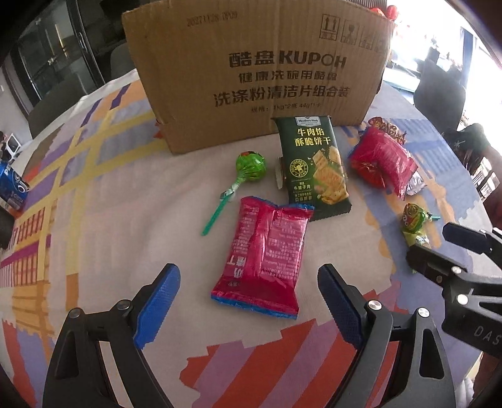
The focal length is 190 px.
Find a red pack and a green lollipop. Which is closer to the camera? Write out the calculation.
Red pack: pixel (259, 279), depth ~ 11.0 cm
Green lollipop: pixel (250, 163), depth ~ 14.4 cm
Depths: 11.0 < 14.4
Answer: red pack
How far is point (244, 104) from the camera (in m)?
0.145
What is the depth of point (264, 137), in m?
0.185
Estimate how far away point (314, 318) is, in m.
0.110
